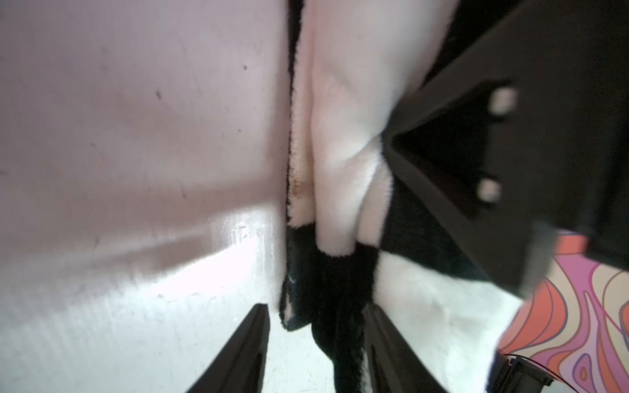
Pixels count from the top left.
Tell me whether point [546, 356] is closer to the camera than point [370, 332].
No
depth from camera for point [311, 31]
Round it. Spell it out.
Nine centimetres
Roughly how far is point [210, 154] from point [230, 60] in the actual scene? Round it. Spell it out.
Four centimetres
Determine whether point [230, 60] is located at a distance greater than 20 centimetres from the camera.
No
